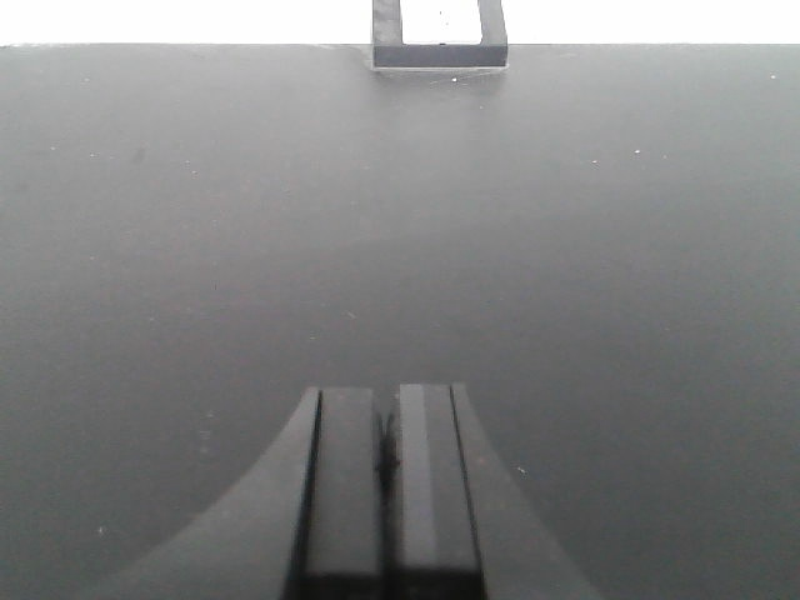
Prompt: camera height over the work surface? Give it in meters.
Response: 0.223

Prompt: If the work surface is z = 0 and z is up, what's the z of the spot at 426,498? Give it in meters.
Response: 0.147

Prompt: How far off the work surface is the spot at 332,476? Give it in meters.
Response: 0.145

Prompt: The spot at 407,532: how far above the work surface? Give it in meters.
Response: 0.149

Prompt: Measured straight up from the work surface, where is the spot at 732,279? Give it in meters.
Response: 0.000

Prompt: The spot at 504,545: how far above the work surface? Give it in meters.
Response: 0.152

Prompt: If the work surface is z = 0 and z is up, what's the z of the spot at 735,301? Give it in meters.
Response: 0.000

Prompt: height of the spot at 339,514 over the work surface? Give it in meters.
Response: 0.146

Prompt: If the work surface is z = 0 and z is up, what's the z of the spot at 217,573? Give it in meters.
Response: 0.156

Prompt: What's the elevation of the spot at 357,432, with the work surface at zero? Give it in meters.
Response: 0.142

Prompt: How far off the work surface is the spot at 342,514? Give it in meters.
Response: 0.146

